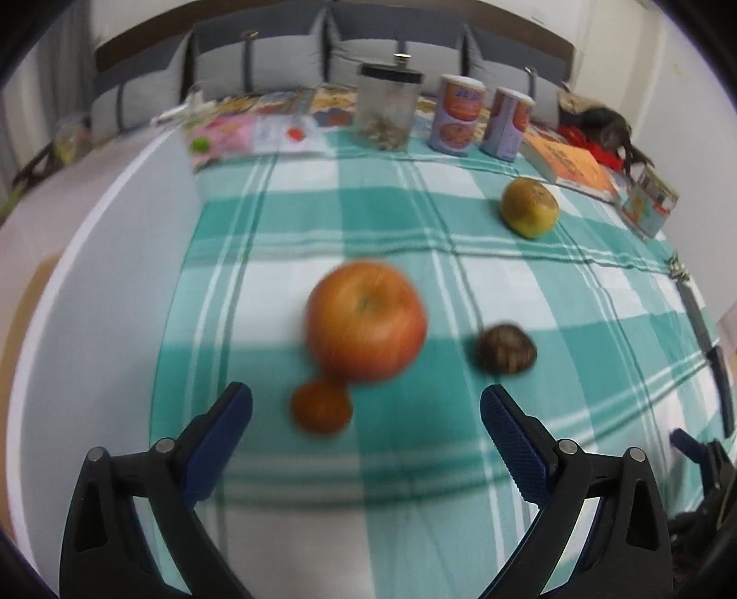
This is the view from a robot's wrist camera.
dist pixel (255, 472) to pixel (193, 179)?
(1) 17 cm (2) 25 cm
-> (2)
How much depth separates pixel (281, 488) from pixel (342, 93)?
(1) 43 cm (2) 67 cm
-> (2)
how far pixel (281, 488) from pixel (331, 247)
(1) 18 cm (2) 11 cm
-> (1)
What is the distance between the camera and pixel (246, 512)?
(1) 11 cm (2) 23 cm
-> (1)
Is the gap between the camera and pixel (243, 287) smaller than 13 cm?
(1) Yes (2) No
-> (2)
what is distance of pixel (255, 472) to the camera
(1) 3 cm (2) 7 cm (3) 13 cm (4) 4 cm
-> (3)
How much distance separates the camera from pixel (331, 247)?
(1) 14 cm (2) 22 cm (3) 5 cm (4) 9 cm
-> (2)
